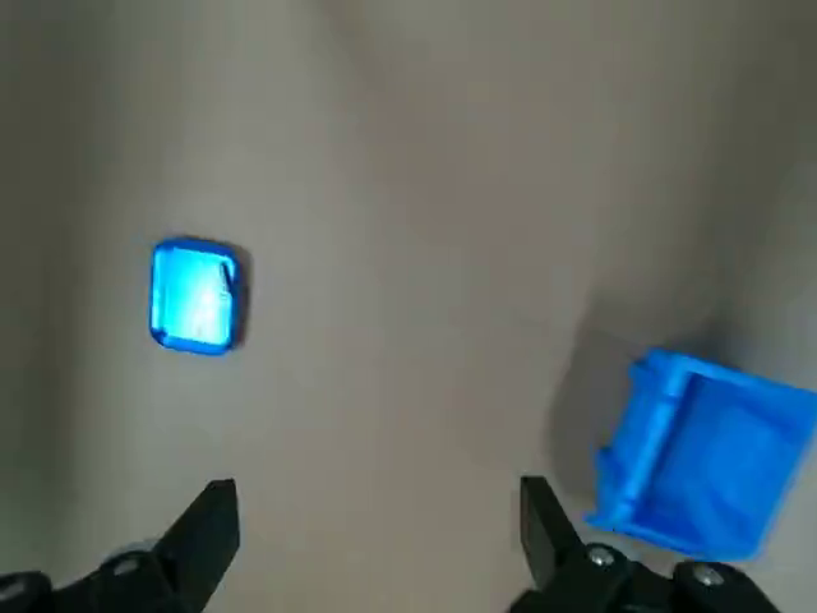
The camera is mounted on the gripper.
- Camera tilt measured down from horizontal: 78°
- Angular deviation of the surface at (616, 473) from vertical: 6°
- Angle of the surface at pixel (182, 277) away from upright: 89°
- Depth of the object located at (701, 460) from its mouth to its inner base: 8cm
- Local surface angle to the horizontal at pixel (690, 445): 1°
